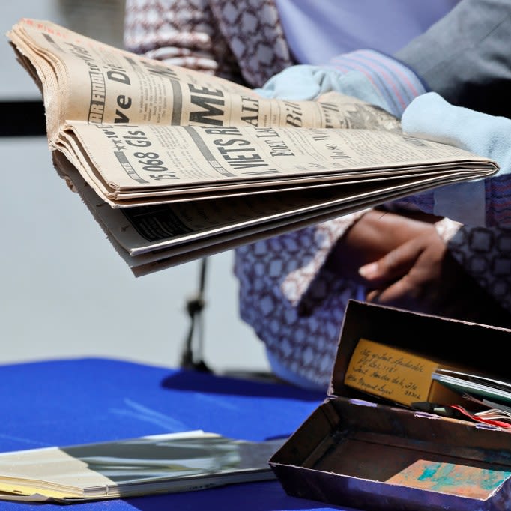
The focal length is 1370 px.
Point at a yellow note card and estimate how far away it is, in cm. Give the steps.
Position in the image: (393, 375)
Edges: (350, 360), (452, 392)
Span in pixels = √((452 − 350)² + (392 − 360)²) = 107 px
Actual span ≈ 9.2 cm
Depth = focal length × actual span / span in pixels = 1370 × 9.2 / 107 = 117.8 cm
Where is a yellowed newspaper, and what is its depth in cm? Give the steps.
Position in the image: (212, 150)
Edges: (46, 123), (491, 172)
Span in pixels = √((491 − 46)² + (172 − 123)²) = 448 px
Actual span ≈ 35.7 cm
Depth = focal length × actual span / span in pixels = 1370 × 35.7 / 448 = 109.2 cm
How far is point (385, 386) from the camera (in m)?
1.174
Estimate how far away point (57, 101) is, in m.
1.110
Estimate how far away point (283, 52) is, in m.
1.680
